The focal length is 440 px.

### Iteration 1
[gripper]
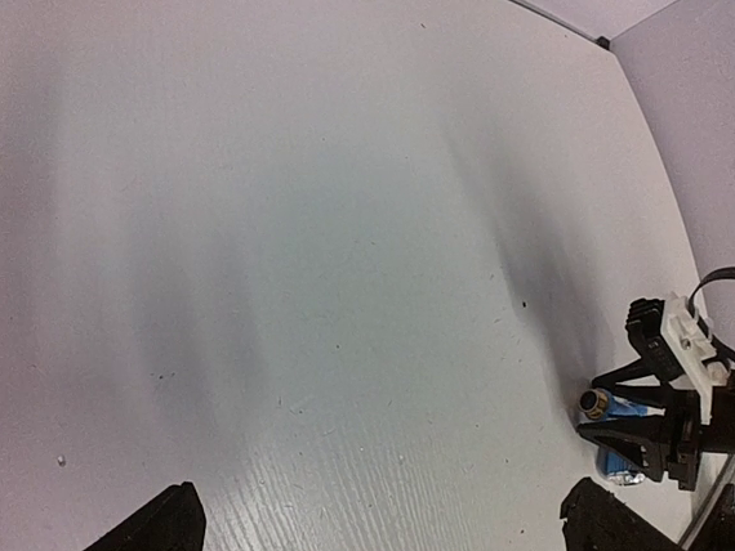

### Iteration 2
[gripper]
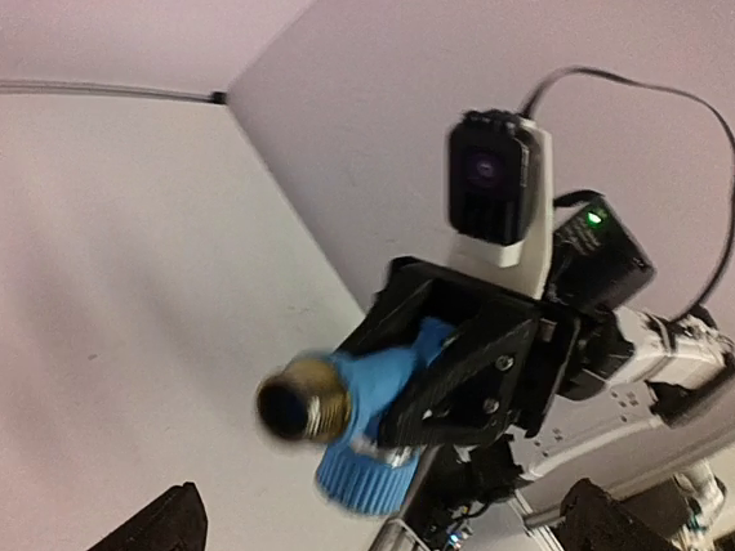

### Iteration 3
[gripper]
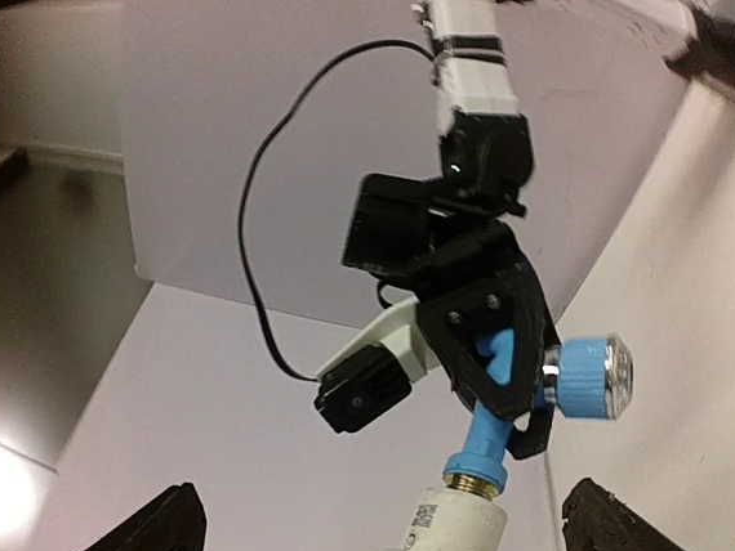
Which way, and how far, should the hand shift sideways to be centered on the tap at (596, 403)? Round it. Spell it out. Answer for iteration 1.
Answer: right: seven inches
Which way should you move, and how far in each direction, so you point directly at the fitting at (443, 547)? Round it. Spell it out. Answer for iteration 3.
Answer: right: one inch and down: two inches
